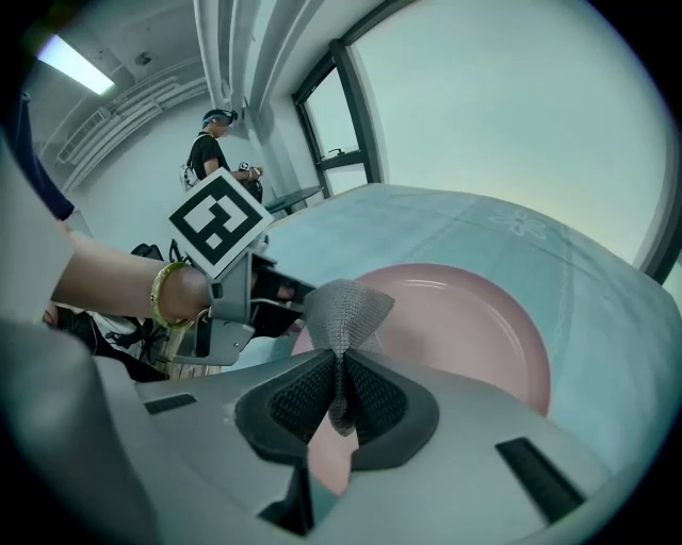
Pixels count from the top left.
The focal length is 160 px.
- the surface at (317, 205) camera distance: 722 millimeters
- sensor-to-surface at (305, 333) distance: 170 millimeters
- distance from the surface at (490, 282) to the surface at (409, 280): 105 millimeters
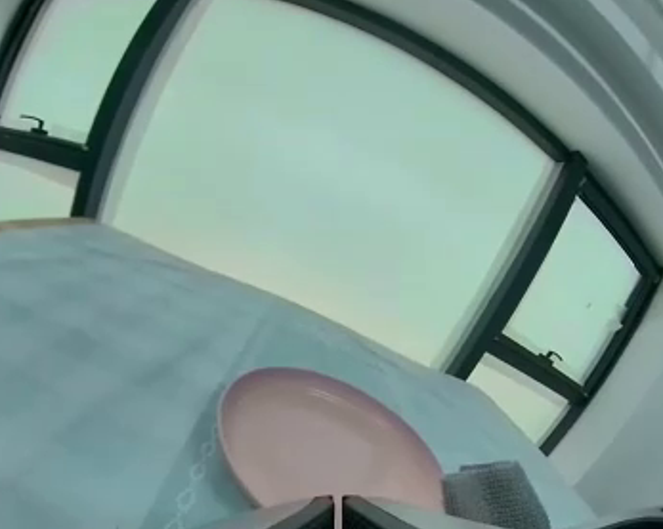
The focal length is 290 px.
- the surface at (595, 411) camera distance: 1083 millimeters
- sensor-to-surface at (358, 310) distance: 1146 millimeters
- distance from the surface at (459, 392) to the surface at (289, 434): 600 millimeters
